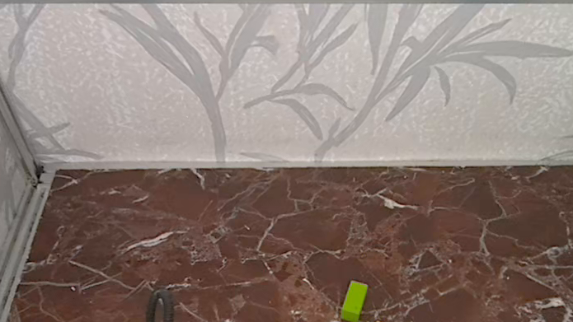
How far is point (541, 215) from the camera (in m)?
1.169
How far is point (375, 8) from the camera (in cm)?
102.4
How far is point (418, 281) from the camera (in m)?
1.067
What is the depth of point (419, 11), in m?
1.029
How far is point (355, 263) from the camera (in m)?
1.096
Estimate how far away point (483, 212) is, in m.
1.168
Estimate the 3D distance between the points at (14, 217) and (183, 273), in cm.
40.4
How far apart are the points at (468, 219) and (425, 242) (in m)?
0.111
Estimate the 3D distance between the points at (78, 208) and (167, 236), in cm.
19.6
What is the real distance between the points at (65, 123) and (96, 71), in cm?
15.3
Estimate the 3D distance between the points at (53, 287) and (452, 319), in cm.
68.9
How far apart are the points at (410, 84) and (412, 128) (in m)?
0.110
